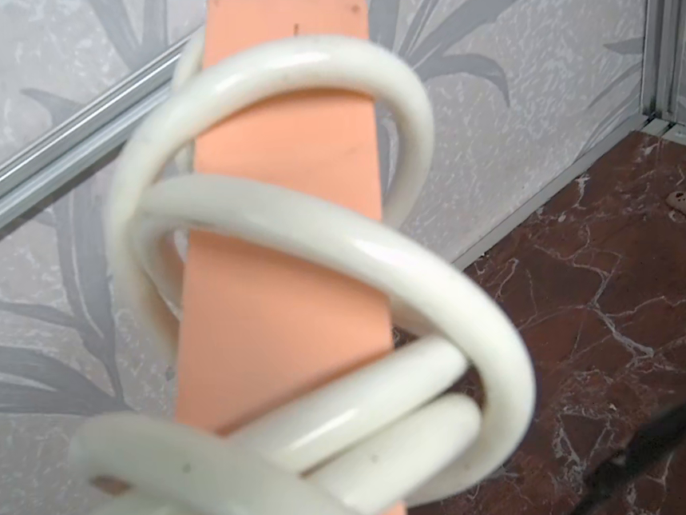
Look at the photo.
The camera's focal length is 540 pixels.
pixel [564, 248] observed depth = 69 centimetres
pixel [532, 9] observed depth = 67 centimetres
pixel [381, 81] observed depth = 9 centimetres
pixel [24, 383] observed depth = 48 centimetres
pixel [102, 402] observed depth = 54 centimetres
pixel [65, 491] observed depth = 55 centimetres
